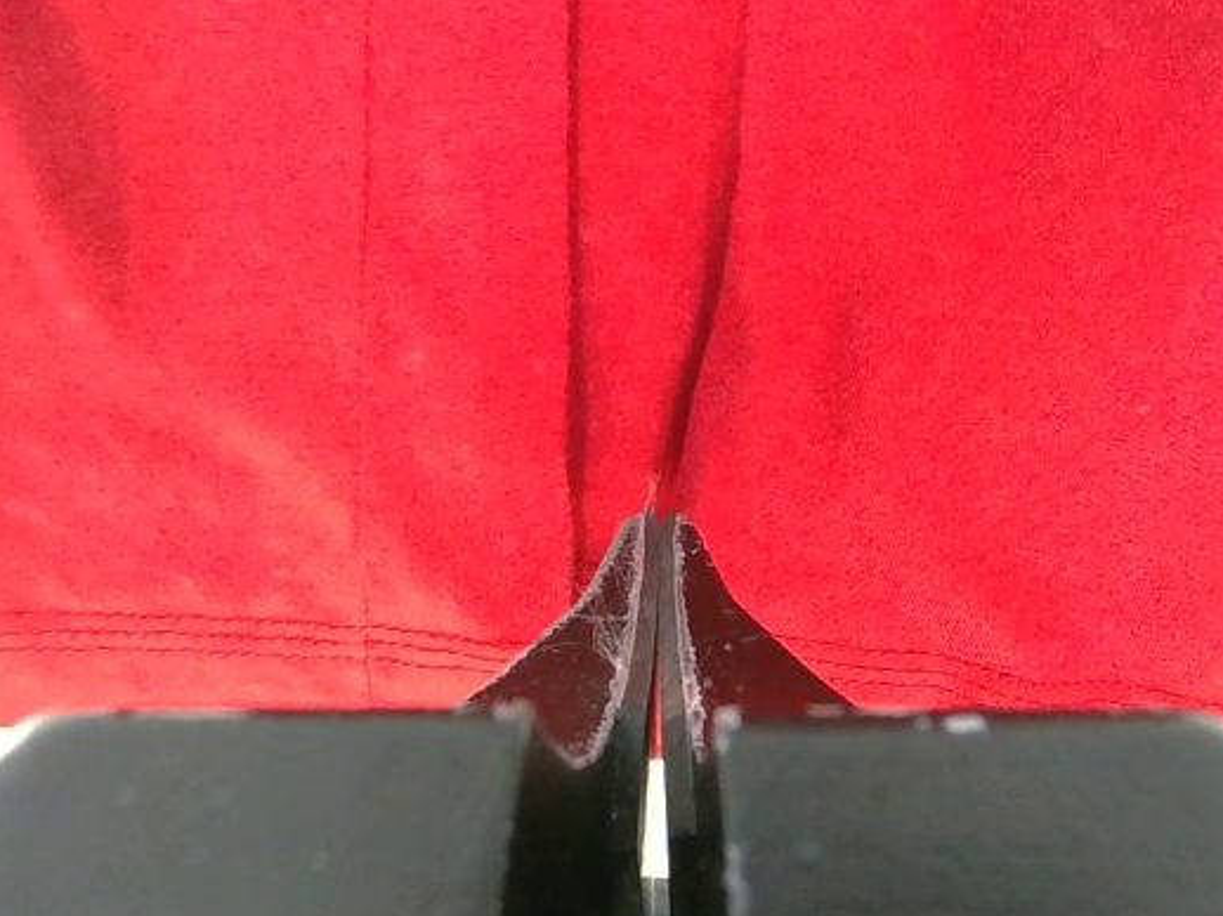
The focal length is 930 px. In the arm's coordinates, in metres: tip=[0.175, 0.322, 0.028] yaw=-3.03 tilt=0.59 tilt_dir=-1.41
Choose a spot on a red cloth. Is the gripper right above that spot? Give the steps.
Red cloth: pixel (936, 213)
Going straight down, the gripper lands at: (661, 515)
Offset right in the picture ≈ 0.044 m
Offset up in the picture ≈ 0.051 m
Picture right, in the arm's axes = (cos(yaw), sin(yaw)) = (cos(-3.03), sin(-3.03)) = (-0.994, -0.111)
Picture up, in the arm's axes = (-sin(yaw), cos(yaw)) = (0.111, -0.994)
Move = offset right * picture right + offset up * picture up = 0.044 * (-0.994, -0.111) + 0.051 * (0.111, -0.994) = (-0.038, -0.056) m
New position = tip + move = (0.175, 0.322) + (-0.038, -0.056) = (0.137, 0.266) m
Distance to move = sqrt((-0.038)^2 + (-0.056)^2) = 0.068 m
Lined up (within 0.02 m)? 0.068 >= 0.02, so no
